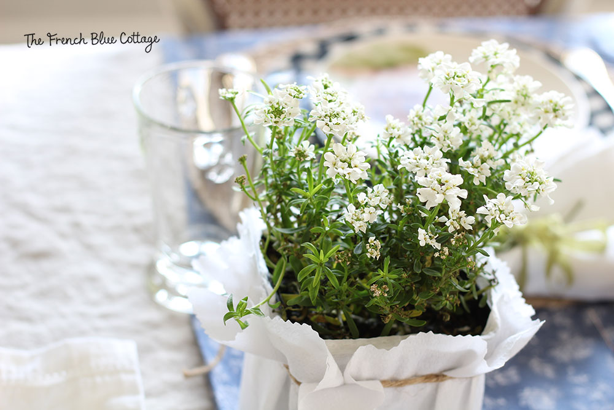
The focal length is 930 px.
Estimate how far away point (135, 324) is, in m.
0.587
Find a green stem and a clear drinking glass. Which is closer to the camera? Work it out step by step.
Green stem: pixel (245, 128), depth ≈ 42.9 cm
Clear drinking glass: pixel (192, 168), depth ≈ 61.1 cm
Comparison: 42.9 < 61.1
Answer: green stem
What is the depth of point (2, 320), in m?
0.580
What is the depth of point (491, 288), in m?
0.446
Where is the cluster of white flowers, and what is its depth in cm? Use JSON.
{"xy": [333, 108], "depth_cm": 39.6}
